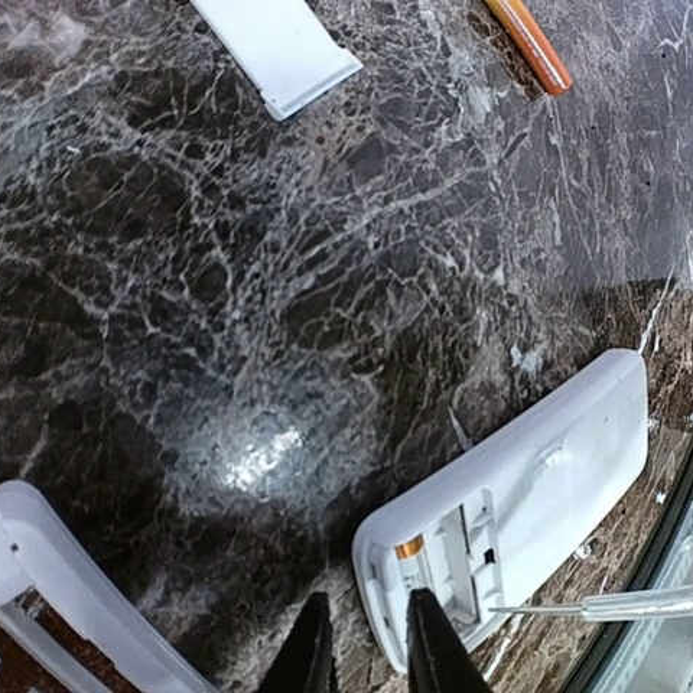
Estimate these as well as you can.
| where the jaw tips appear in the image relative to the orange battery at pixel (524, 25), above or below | Below. |
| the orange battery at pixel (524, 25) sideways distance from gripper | Right: 50 mm. |
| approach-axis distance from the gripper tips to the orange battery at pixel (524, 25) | 98 mm. |
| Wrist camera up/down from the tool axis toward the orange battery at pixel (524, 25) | Up. |
